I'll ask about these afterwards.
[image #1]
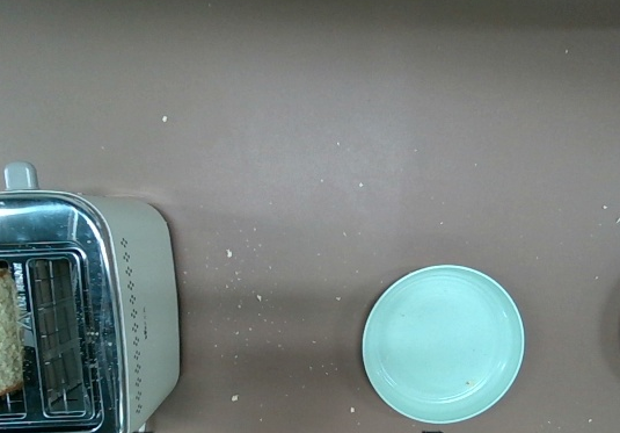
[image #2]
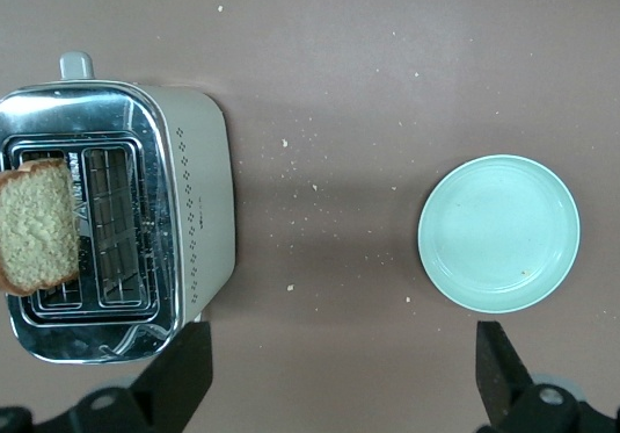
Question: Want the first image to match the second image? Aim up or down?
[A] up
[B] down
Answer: B

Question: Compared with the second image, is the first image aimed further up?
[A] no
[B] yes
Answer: B

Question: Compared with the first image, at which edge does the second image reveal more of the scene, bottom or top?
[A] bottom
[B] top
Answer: A

